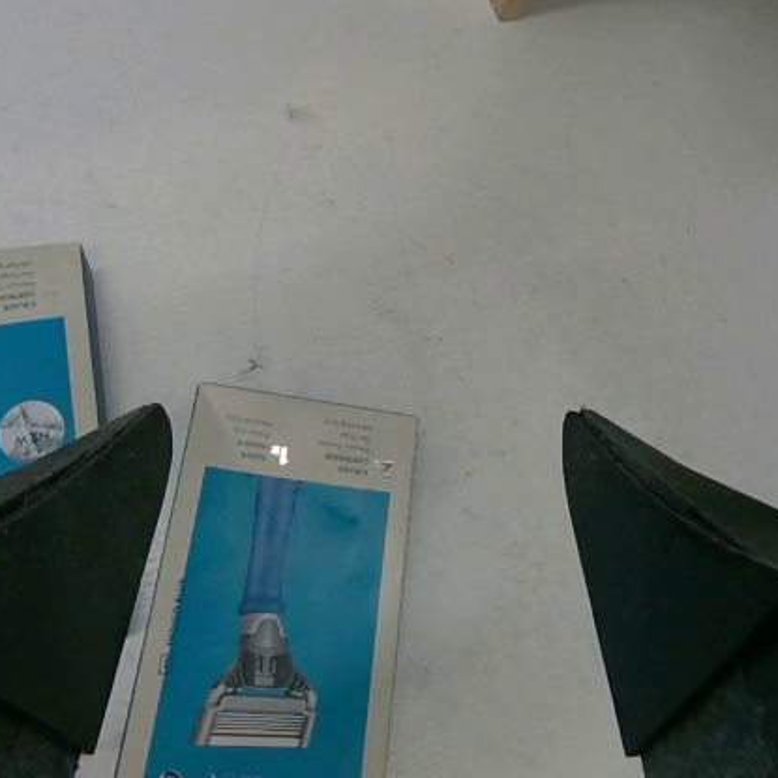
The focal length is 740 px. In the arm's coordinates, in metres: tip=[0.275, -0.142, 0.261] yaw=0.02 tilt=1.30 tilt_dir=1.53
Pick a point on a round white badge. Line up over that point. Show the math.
Round white badge: pixel (32, 426)
Spot straight below the gripper: (288, 552)
Offset right in the picture: about -0.120 m
Offset up in the picture: about 0.050 m
Picture right, in the arm's axes = (cos(yaw), sin(yaw)) = (cos(0.02), sin(0.02)) = (1.000, 0.020)
Picture up, in the arm's axes = (-sin(yaw), cos(yaw)) = (-0.020, 1.000)
Move = offset right * picture right + offset up * picture up = -0.120 * (1.000, 0.020) + 0.050 * (-0.020, 1.000) = (-0.121, 0.048) m
Goal = tip + move = (0.275, -0.142) + (-0.121, 0.048) = (0.154, -0.094) m
Distance to move = sqrt((-0.121)^2 + 0.048^2) = 0.130 m
Lined up before the move (within 0.02 m)? 0.130 >= 0.02, so no
